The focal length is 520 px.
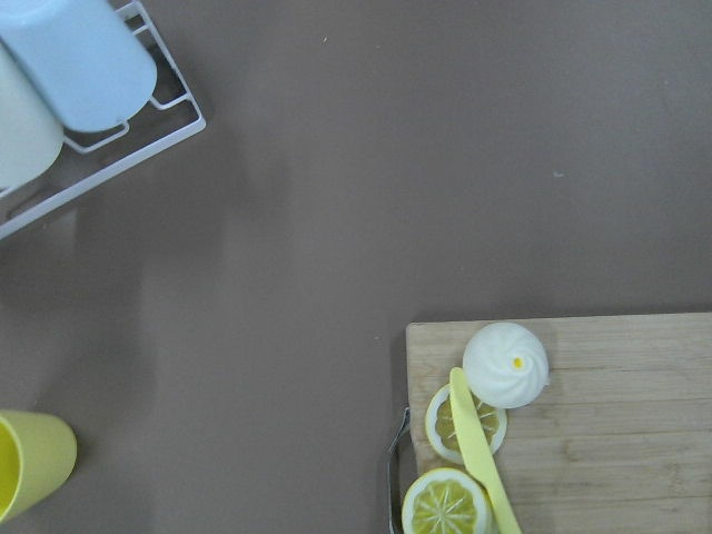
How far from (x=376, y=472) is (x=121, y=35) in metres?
0.352

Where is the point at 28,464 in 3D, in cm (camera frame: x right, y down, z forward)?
(-21.8, 12.9, 34.2)

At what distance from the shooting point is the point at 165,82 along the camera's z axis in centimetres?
46.9

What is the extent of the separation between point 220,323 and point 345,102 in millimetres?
221

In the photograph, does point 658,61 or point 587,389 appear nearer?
point 587,389

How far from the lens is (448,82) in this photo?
1.529 feet

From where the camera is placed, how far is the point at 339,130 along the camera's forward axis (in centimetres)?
45.5

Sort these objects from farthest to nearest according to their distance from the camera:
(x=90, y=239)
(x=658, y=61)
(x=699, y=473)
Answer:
1. (x=658, y=61)
2. (x=90, y=239)
3. (x=699, y=473)

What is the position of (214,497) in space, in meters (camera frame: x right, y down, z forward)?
(-0.106, 0.169, 0.384)

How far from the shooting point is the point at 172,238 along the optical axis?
0.435 metres

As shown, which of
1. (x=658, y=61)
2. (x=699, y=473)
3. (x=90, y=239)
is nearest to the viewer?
(x=699, y=473)

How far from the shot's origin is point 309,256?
1.400ft

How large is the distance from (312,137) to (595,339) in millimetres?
282

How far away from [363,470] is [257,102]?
0.323m

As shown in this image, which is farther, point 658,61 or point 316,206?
point 658,61

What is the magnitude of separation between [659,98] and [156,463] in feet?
1.707

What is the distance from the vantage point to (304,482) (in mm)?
386

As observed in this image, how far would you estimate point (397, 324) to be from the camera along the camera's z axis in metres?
0.412

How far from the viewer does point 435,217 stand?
43.3cm

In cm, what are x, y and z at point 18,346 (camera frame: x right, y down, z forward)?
(-27.2, 6.1, 41.5)

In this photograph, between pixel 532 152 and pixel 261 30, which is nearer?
pixel 532 152

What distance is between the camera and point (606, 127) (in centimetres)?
45.1

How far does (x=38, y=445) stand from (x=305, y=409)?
18.6 cm
